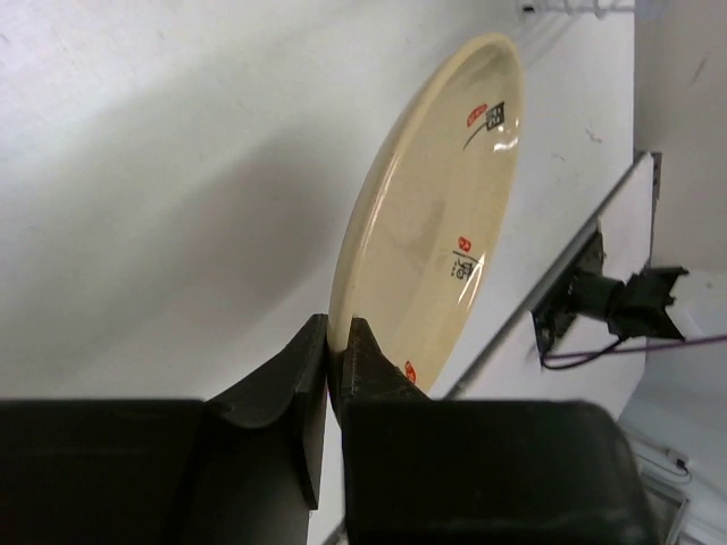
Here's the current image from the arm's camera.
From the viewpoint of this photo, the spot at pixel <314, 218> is 31.6 cm away.
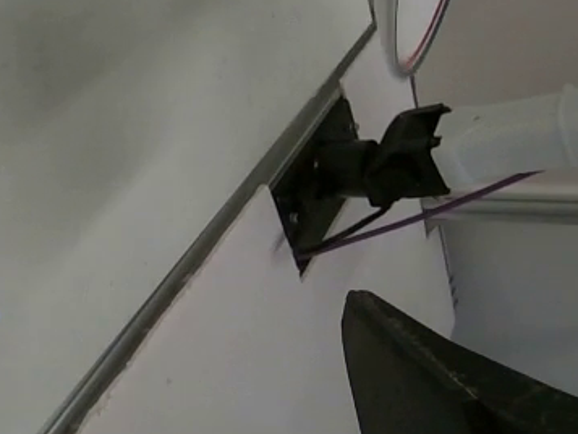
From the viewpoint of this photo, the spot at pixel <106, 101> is 44.2 cm away.
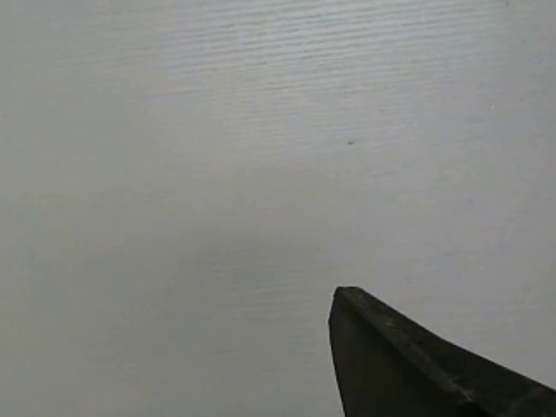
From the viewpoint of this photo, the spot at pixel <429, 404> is 9.6 cm away.
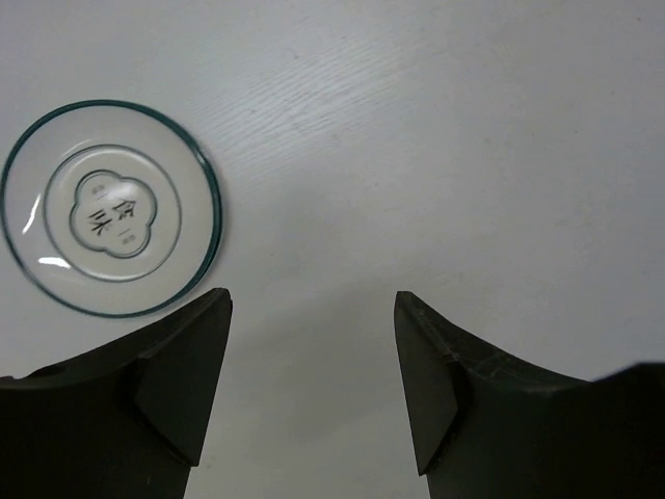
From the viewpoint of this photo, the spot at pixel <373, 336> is 37.7 cm away.
